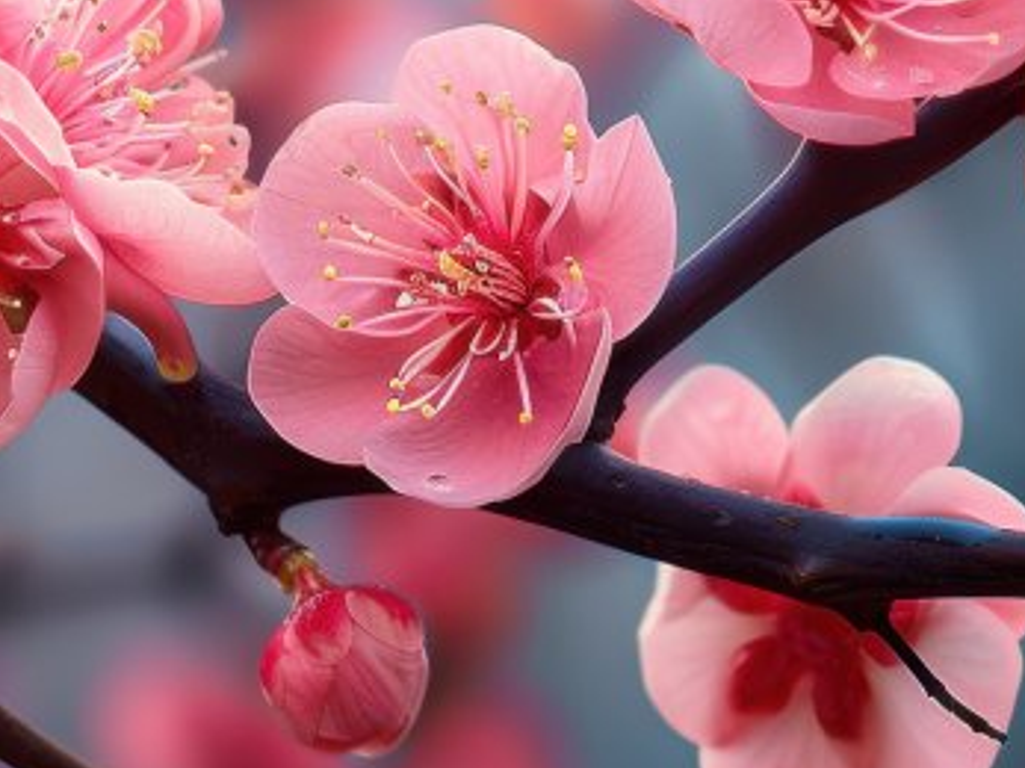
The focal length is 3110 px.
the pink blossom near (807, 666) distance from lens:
17.8 centimeters
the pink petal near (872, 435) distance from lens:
17.8 centimeters
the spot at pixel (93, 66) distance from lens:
16.3 centimeters
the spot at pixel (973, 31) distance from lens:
15.4 centimeters
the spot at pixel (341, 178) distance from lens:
15.5 centimeters
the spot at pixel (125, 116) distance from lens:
16.2 centimeters
